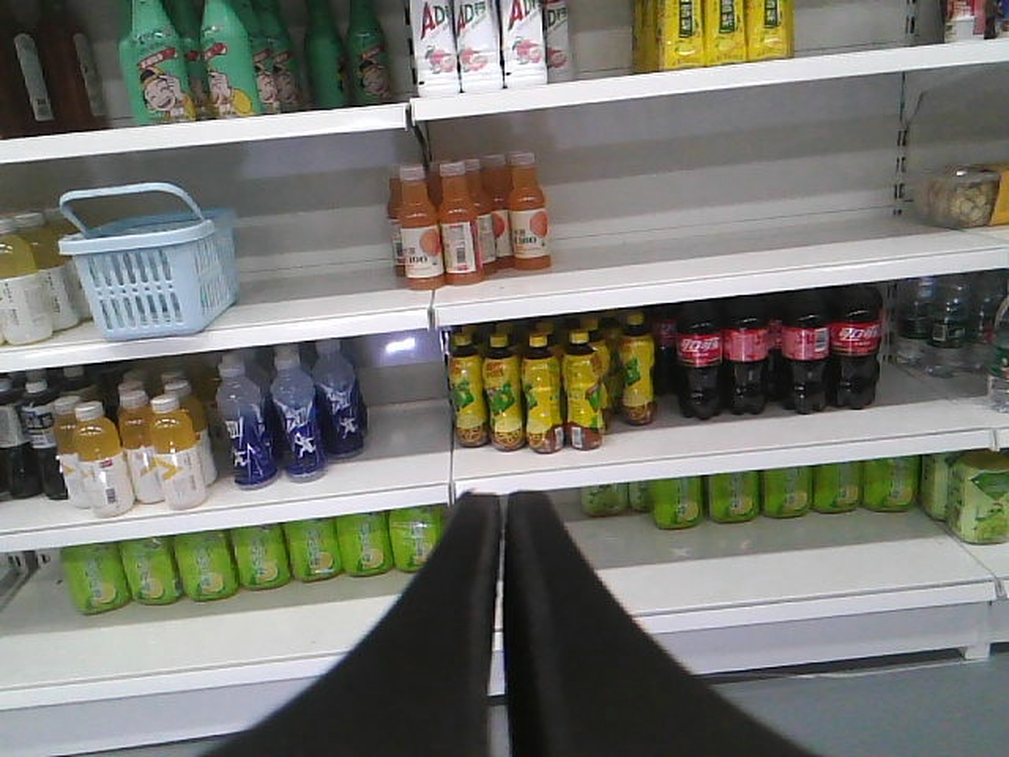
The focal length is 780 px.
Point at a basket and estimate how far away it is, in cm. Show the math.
Pixel: (148, 270)
Endpoints: (74, 267), (235, 254)
Apparent span = sqrt((235 - 74)^2 + (267 - 254)^2) = 162 px
True span ≈ 24.8 cm
Distance = focal length * true span / apparent span = 780 * 24.8 / 162 = 119.4 cm
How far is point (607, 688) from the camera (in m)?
0.068
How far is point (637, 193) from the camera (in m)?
1.316
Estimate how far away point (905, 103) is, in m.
1.433
